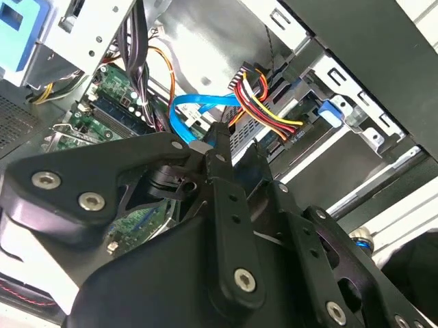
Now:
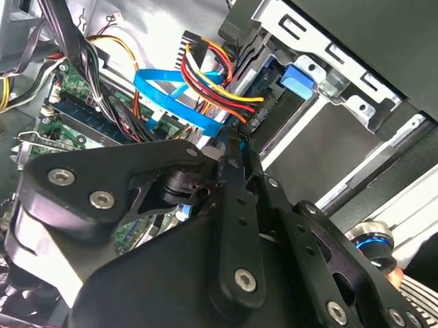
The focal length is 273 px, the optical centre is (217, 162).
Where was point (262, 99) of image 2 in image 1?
[301, 123]
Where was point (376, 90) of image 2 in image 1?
[389, 126]
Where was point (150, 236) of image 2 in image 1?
[167, 228]
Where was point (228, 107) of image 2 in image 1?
[273, 126]
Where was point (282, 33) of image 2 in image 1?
[329, 80]
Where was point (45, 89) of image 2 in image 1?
[82, 86]
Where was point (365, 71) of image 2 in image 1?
[383, 112]
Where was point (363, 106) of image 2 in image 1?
[376, 136]
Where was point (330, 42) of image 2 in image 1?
[361, 90]
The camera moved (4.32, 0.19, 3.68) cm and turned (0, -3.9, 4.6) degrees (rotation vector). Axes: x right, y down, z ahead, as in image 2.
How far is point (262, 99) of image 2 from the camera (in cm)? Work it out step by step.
Same point in image 1: (301, 123)
Lens distortion: small
With the camera's turn undone = (301, 123) rotated by (0, 3.9, -4.6) degrees = (318, 115)
Shift in x = 318 − 262 = 56 px
Pixels from centre = 318 − 217 = 101 px
Depth = (focal length × move right − pixels from centre × move ahead) ÷ shift = (273 × 4.32 − 101 × 3.68) ÷ 56 = (1179.36 − 371.68) ÷ 56 = 807.68 ÷ 56 = 14.4 cm
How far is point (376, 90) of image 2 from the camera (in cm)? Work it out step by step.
Same point in image 1: (389, 126)
Lens distortion: small
With the camera's turn undone = (389, 126) rotated by (0, 3.9, -4.6) degrees = (412, 109)
Shift in x = 412 − 376 = 36 px
Pixels from centre = 412 − 217 = 195 px
Depth = (focal length × move right − pixels from centre × move ahead) ÷ shift = (273 × 4.32 − 195 × 3.68) ÷ 36 = (1179.36 − 717.6) ÷ 36 = 461.76 ÷ 36 = 12.8 cm
